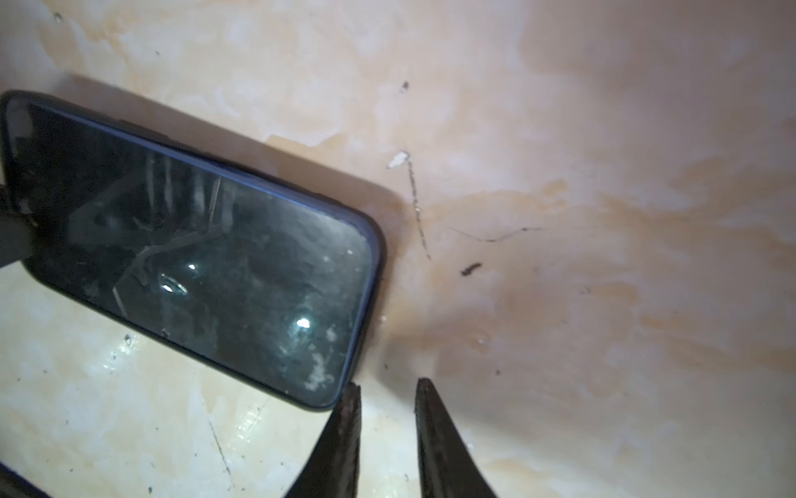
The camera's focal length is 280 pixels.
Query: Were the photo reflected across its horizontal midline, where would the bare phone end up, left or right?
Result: left
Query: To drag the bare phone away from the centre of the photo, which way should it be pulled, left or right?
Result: left
